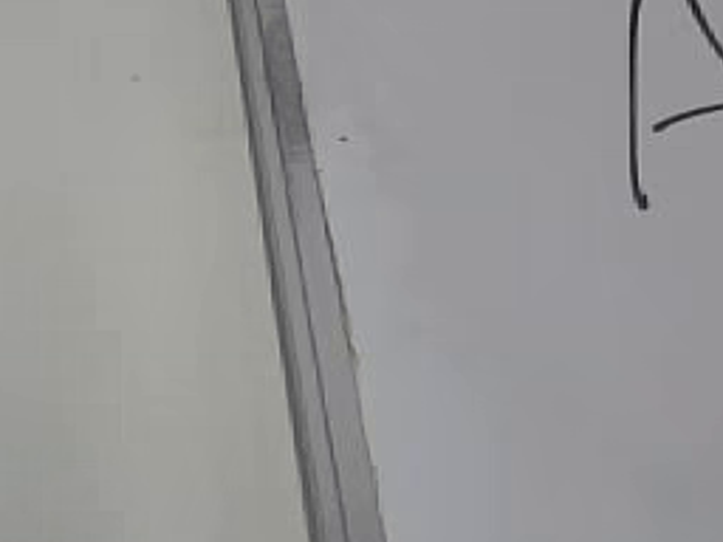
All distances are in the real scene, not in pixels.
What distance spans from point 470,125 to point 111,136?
12.5 cm

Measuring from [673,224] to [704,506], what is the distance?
0.342 ft

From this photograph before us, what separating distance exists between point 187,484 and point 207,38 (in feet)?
0.64

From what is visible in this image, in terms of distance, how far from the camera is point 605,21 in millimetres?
531

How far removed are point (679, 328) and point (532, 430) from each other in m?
0.06

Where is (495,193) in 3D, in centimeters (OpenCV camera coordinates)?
(4.3, -2.5, 47.4)

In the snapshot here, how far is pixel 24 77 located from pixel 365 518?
221 millimetres

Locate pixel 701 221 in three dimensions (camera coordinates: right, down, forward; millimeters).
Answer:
(107, -15, 471)

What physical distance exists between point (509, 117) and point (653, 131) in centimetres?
4.7

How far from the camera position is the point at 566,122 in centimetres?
49.7

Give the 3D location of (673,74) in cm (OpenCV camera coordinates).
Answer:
(10.7, -6.8, 51.4)

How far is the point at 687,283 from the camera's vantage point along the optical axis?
454 mm

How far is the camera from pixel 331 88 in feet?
1.65

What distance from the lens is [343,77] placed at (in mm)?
507

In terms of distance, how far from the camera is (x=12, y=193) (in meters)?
0.47

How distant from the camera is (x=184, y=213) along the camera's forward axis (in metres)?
0.47

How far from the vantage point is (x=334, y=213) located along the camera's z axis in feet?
1.52

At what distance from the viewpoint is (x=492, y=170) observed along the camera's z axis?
0.48 metres
